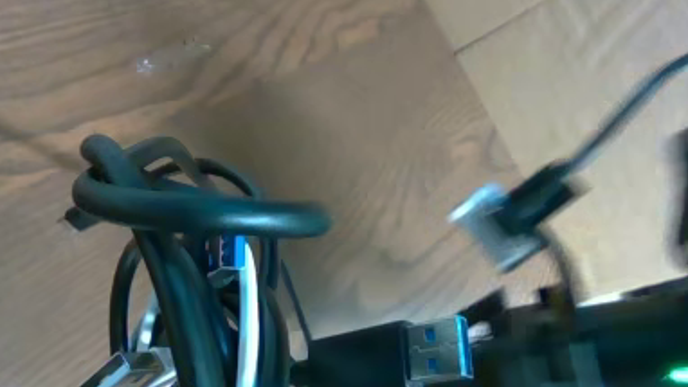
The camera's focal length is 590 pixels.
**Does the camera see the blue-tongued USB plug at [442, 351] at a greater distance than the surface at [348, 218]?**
no

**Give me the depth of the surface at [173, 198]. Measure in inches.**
about 2.8 in

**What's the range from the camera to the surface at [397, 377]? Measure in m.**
about 0.266 m

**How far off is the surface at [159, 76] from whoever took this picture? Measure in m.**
about 0.408 m

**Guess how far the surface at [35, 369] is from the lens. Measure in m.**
about 0.267 m

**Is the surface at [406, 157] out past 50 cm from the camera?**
yes

